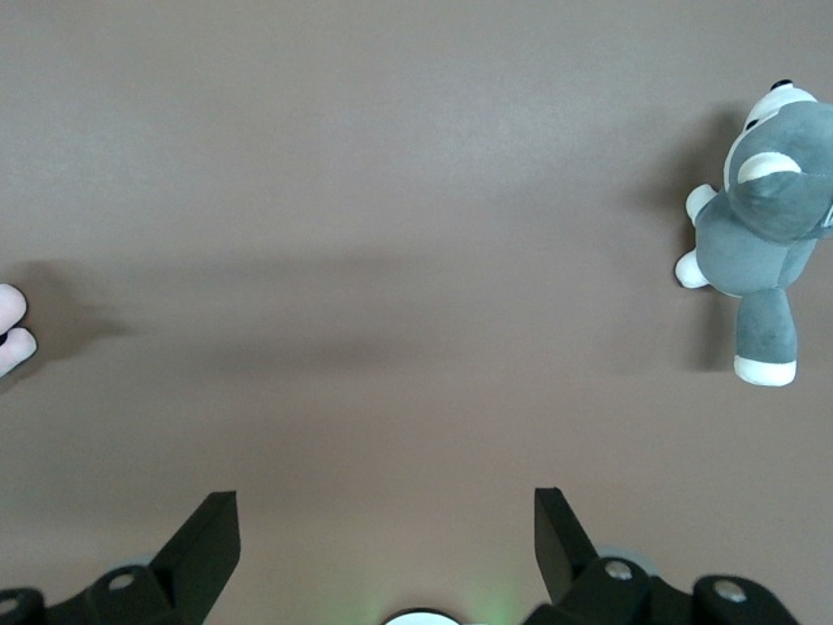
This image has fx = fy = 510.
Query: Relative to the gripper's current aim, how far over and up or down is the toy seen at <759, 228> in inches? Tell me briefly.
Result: Correction is 12.3in right and 4.0in up.
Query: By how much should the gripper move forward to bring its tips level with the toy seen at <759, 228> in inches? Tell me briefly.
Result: 11.3in.
